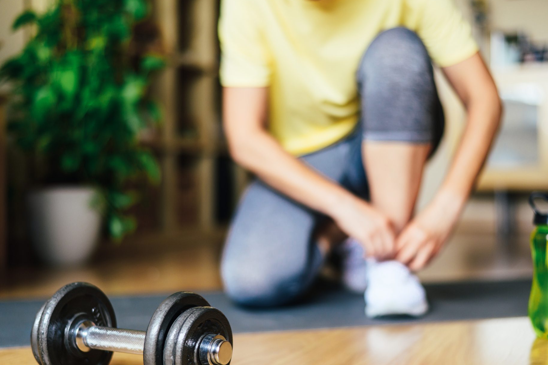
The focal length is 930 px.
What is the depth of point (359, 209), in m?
1.852
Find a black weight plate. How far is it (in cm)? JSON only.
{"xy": [159, 340], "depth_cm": 124.9}
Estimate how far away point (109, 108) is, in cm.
294.6
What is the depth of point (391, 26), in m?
2.048
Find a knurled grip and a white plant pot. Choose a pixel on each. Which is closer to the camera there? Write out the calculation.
Knurled grip: at (114, 339), depth ≈ 133.4 cm
White plant pot: at (64, 224), depth ≈ 302.1 cm
Depths: 133.4 < 302.1
Closer: knurled grip
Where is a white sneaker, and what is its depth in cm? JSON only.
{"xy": [393, 290], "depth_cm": 182.0}
